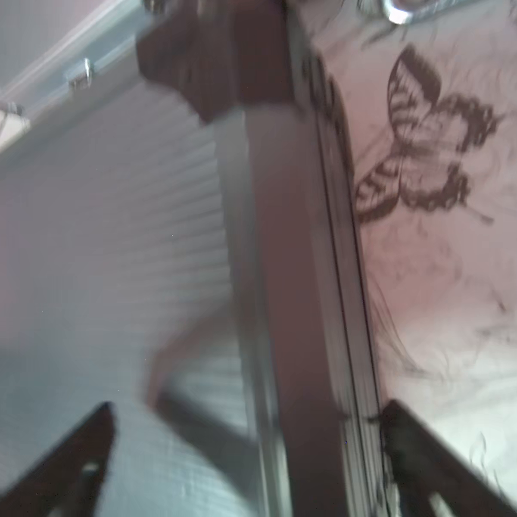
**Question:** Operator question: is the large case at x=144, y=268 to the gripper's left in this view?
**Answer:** yes

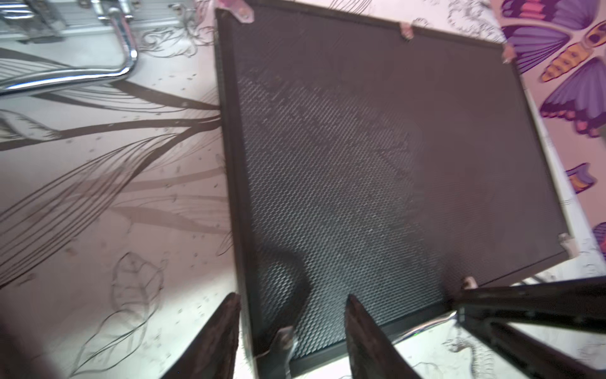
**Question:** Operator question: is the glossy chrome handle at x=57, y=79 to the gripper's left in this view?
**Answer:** yes

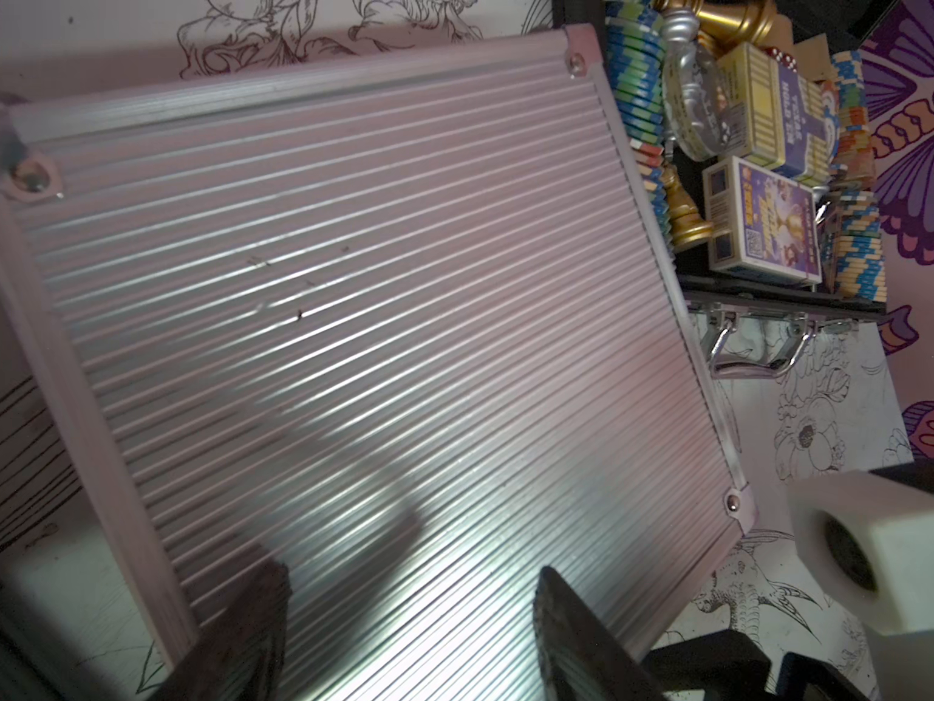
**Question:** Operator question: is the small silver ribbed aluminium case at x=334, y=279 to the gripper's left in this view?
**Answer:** yes

